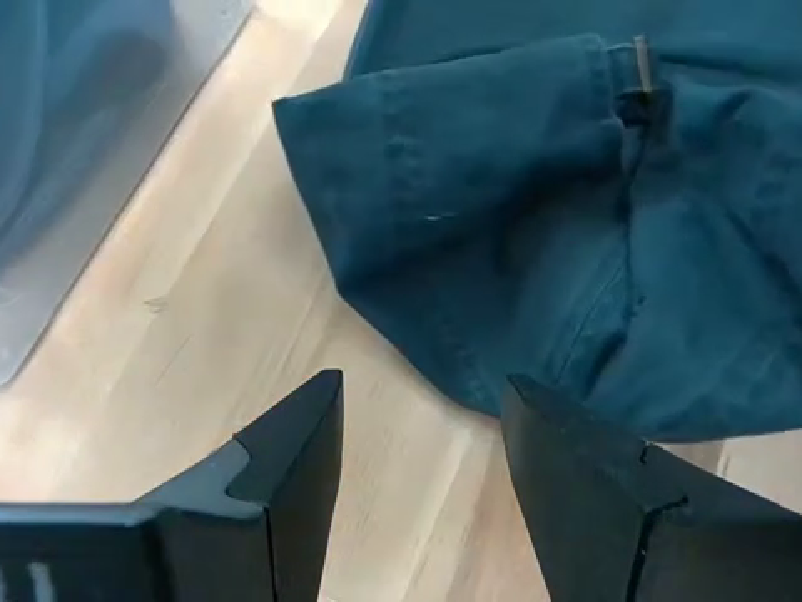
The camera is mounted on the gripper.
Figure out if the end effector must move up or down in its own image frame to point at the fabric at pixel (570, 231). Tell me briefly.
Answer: Go up to aim at the fabric at pixel (570, 231).
